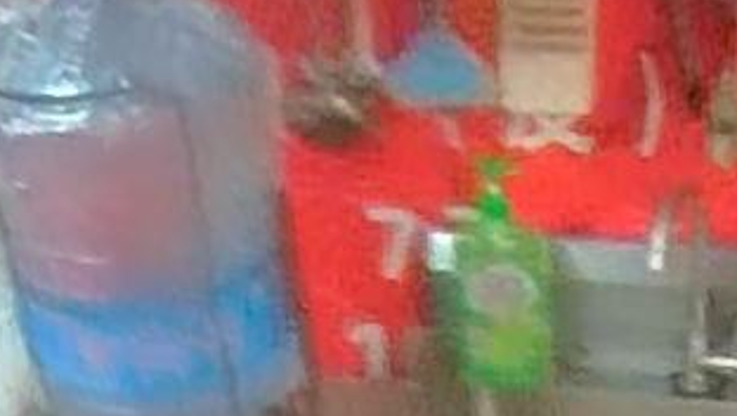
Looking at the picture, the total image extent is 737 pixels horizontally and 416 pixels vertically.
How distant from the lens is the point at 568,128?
61.05 inches

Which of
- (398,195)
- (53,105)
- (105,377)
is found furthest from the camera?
(398,195)

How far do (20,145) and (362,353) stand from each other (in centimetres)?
68.0

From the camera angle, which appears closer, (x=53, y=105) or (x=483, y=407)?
(x=53, y=105)

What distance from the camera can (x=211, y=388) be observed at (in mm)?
1229

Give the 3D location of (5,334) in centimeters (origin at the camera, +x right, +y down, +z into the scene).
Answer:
(-40.6, 14.1, 155.2)

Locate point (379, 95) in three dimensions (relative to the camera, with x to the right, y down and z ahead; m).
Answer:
(0.012, -0.132, 1.645)

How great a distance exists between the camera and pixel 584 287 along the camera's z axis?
1.560m

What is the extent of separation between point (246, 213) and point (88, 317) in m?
0.177

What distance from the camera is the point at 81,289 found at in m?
1.222

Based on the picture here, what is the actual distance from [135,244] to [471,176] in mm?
518

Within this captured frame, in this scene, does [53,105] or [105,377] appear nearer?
[53,105]

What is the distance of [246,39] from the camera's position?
1188mm

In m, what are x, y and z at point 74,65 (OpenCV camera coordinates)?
(-0.234, -0.114, 1.109)

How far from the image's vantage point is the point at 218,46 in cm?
118.8

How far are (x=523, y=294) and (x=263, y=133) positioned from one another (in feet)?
1.513

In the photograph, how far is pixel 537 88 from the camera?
61.09 inches

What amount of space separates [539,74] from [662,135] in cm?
16.6

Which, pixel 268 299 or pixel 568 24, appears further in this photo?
pixel 568 24

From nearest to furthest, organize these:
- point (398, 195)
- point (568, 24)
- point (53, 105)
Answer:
point (53, 105)
point (568, 24)
point (398, 195)

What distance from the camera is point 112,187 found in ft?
3.807

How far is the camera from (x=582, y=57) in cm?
147.6

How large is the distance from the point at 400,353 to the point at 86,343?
533 mm
